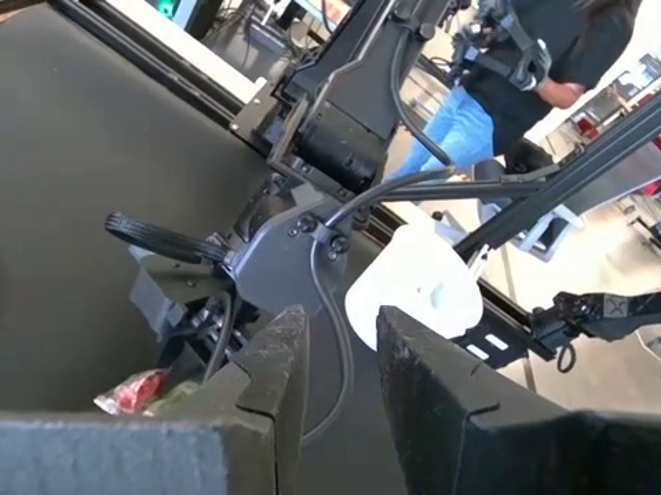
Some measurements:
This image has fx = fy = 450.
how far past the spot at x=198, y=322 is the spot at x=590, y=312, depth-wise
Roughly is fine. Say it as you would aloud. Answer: forty-five centimetres
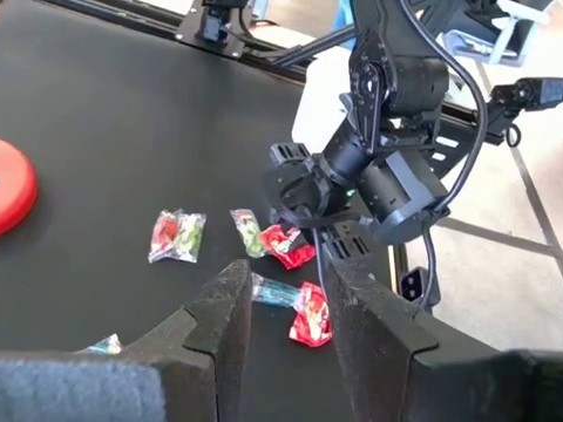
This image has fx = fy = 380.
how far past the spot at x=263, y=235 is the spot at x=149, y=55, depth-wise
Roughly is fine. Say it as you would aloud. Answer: fifteen centimetres
